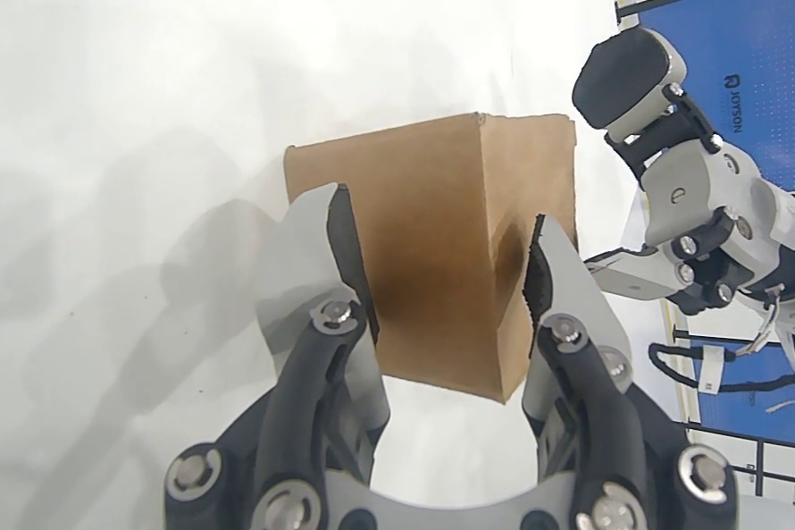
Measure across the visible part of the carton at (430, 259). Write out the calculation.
Real span ≈ 7.8 cm
Edge pixels: (430, 121), (430, 384)
Span in the image = 384 - 121 = 263 px
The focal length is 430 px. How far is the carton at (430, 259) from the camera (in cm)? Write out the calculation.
Distance from the camera = focal length · real span / span in the image = 430 · 7.8 / 263 = 12.8 cm
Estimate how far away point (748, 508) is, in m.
0.40
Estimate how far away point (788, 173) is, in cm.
271.3
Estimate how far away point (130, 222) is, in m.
0.12
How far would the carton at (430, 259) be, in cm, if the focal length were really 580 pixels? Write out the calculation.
Distance from the camera = focal length · real span / span in the image = 580 · 7.8 / 263 = 17.2 cm
